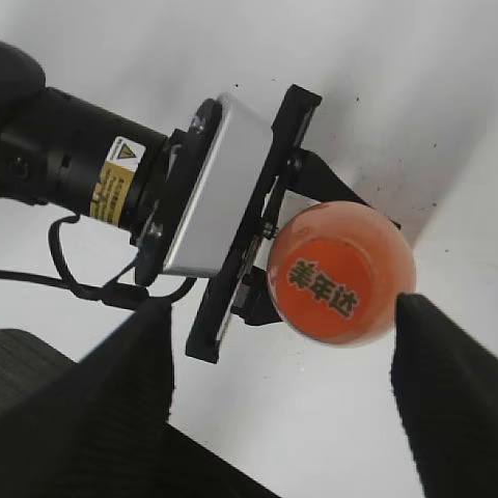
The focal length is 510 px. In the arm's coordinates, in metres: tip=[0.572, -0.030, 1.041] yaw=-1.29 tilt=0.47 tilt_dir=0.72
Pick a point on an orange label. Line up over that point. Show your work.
Orange label: at (325, 277)
Going straight down, the gripper lands at: (302, 317)
Error right in the image ≈ 0.006 m
Error up in the image ≈ 0.012 m
Image right, in the arm's axes = (cos(yaw), sin(yaw)) = (cos(-1.29), sin(-1.29)) = (0.277, -0.961)
Image up, in the arm's axes = (-sin(yaw), cos(yaw)) = (0.961, 0.277)
Move = error right × image right + error up × image up = 0.006 × (0.277, -0.961) + 0.012 × (0.961, 0.277) = (0.013, -0.002) m
Target = tip + move = (0.572, -0.030) + (0.013, -0.002) = (0.585, -0.032) m
Length of the move = √(0.013² + (-0.002)²) = 0.013 m
Lined up already (within 0.02 m)? 0.013 < 0.02, so yes
